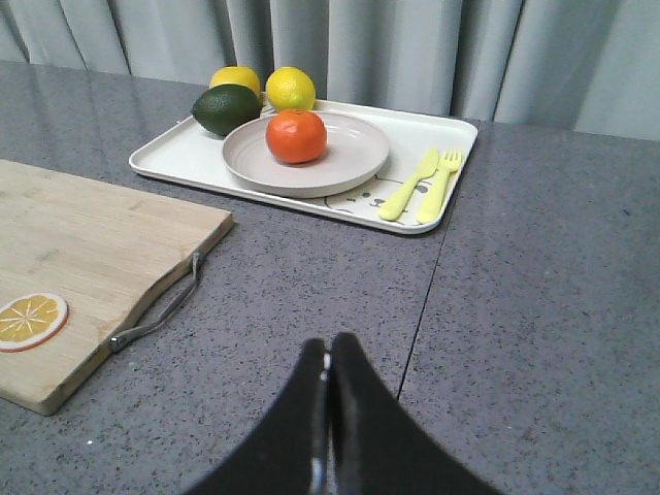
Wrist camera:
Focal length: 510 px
Give me the width of the orange @ 296,134, please. I need it in cm. Round it. -> 7
What is the direct line distance between the orange @ 296,134 and the off-white plate @ 356,154 in cm? Round it. -> 9
